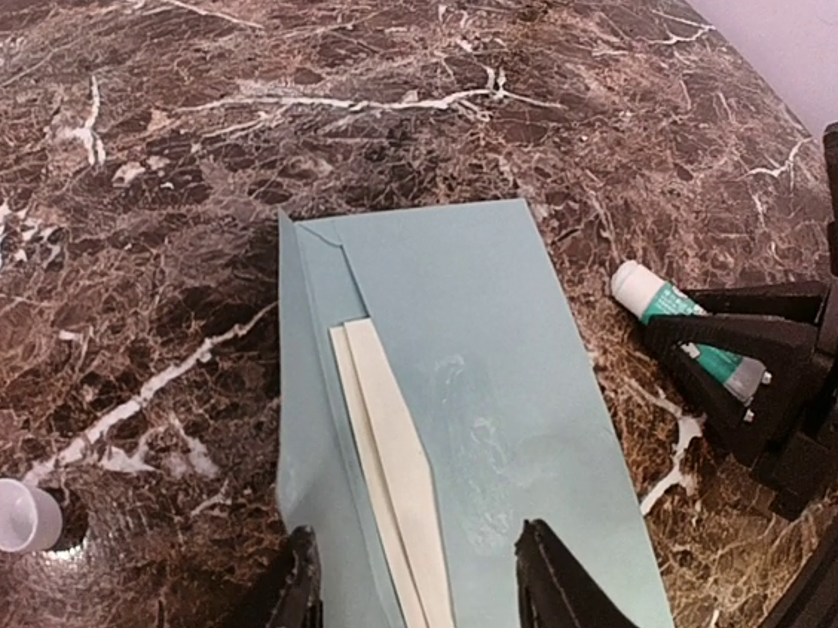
If a detector's box for the envelope near (x=456, y=285) landed squarely on the glue stick near (x=648, y=296), is the box displaced to the left or right of where it belongs?

right

To decrease the gap between the glue stick near (x=648, y=296) and the envelope near (x=456, y=285) by moving only the glue stick near (x=648, y=296), do I sweep it right or left in the image?

left

